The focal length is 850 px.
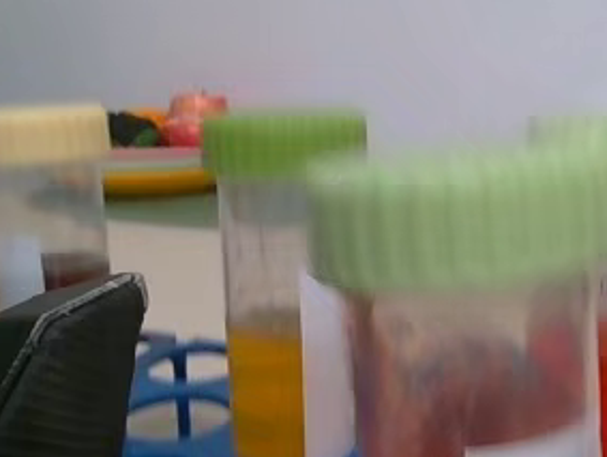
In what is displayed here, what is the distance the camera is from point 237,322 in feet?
0.573

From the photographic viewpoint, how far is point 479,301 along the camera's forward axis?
0.079m

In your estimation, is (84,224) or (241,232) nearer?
(241,232)

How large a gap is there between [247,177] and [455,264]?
0.094 m

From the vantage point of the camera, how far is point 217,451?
185 mm

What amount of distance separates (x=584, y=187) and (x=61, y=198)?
15.2cm

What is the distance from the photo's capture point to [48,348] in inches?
3.03

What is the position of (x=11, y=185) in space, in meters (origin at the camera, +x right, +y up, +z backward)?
(-0.066, 0.010, -0.200)

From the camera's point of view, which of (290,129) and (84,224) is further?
(84,224)

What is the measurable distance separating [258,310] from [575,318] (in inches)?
3.72

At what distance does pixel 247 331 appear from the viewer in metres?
0.173

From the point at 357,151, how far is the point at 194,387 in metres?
0.093

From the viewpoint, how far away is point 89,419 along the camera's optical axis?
3.25 inches

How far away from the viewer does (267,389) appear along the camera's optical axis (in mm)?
172

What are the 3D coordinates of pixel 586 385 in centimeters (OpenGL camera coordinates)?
(2.9, -1.6, -8.3)

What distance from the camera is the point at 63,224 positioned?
0.667ft

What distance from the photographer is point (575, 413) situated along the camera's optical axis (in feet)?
0.273

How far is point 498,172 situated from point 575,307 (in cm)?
1.9

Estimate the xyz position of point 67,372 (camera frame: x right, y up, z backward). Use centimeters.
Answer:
(-2.2, -1.3, -7.9)
